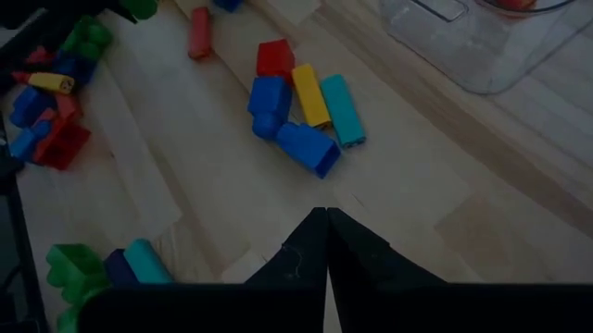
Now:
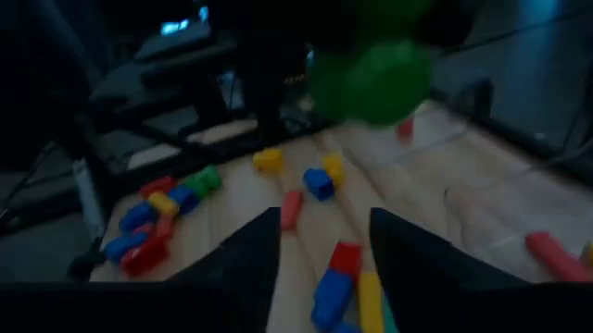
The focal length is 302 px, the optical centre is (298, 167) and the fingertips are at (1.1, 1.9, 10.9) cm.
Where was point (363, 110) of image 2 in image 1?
out of view
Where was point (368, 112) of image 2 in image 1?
out of view
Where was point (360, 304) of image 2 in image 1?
[300, 99]
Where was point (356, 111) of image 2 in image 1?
out of view
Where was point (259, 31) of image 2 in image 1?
out of view
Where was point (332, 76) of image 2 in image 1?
out of view
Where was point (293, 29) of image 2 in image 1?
out of view
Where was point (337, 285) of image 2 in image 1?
[269, 89]
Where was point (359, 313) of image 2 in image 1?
[301, 108]
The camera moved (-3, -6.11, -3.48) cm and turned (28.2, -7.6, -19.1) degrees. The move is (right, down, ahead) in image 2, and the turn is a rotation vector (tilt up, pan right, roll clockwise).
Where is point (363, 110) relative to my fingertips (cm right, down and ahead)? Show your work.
Match in image 1: out of view, so can't triangulate
Estimated depth ≈ 9.1 cm
Right of the camera = (x - centre x) · depth / focal length = (363 - 298) · 9.1 / 302 = 2.0 cm
Down from the camera = (y - centre y) · depth / focal length = (110 - 167) · 9.1 / 302 = -1.7 cm
From the fingertips = (right, down, depth) - fingertips = (2.0, -1.7, 9.1) - (1.1, 1.9, 10.9) = (0.9, -3.6, -1.8) cm
Between the fingers? no
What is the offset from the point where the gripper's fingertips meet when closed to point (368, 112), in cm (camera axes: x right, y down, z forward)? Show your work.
Match in image 1: out of view, so can't triangulate
Estimated depth ≈ 9.1 cm
Right of the camera = (x - centre x) · depth / focal length = (368 - 298) · 9.1 / 302 = 2.1 cm
Down from the camera = (y - centre y) · depth / focal length = (112 - 167) · 9.1 / 302 = -1.7 cm
From the fingertips = (right, down, depth) - fingertips = (2.1, -1.7, 9.1) - (1.1, 1.9, 10.9) = (1.0, -3.6, -1.8) cm
Between the fingers? no
